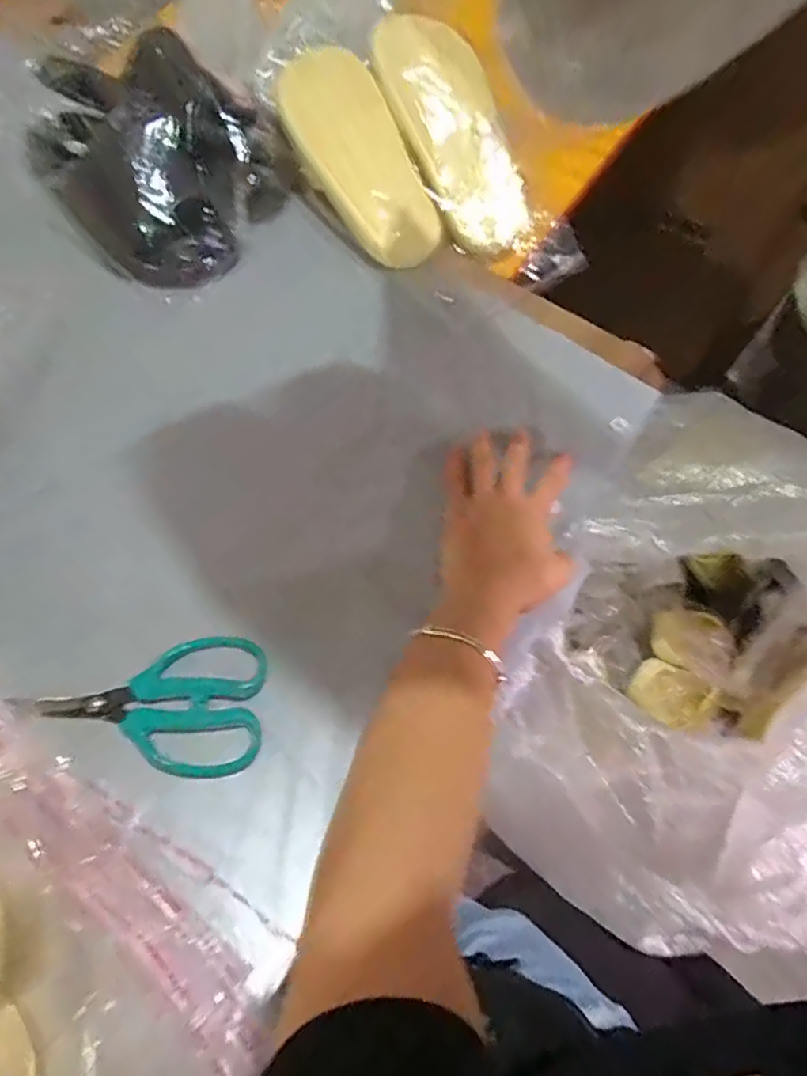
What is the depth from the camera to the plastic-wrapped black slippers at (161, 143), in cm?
54.9
